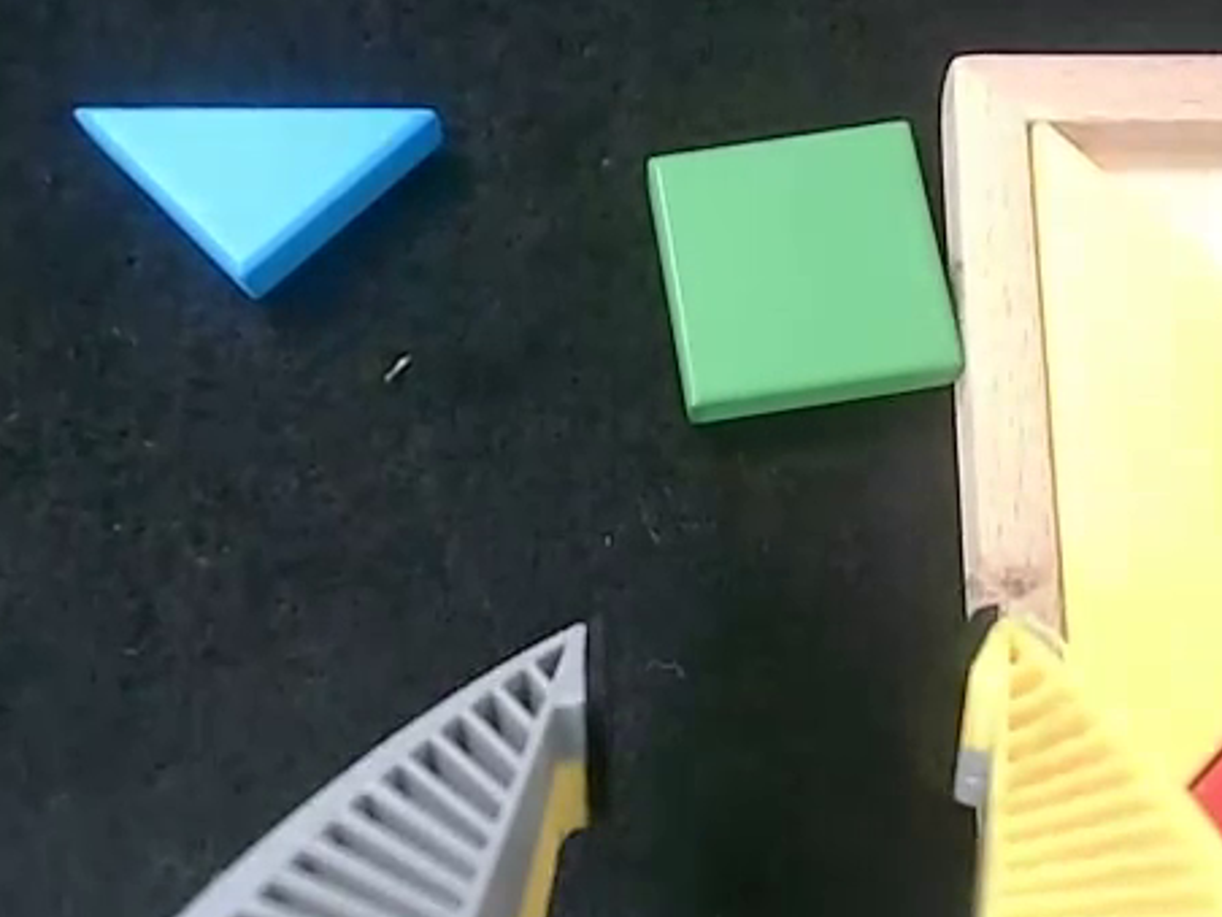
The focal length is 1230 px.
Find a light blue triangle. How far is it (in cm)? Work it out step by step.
Location: (266, 174)
Opposite edges: (258, 106), (258, 298)
Size in the image = 298 − 106 = 192 px
Real size ≈ 2.6 cm
Distance from the camera = focal length × real size ÷ size in the image = 1230 × 2.6 ÷ 192 = 16.7 cm
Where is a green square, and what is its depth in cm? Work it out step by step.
Location: (804, 266)
Opposite edges: (666, 292), (938, 250)
Size in the image = √((938 − 666)² + (292 − 250)²) = 275 px
Real size ≈ 3.5 cm
Distance from the camera = focal length × real size ÷ size in the image = 1230 × 3.5 ÷ 275 = 15.7 cm
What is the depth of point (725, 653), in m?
0.15
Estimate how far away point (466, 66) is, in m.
0.17
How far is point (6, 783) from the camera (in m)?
0.15
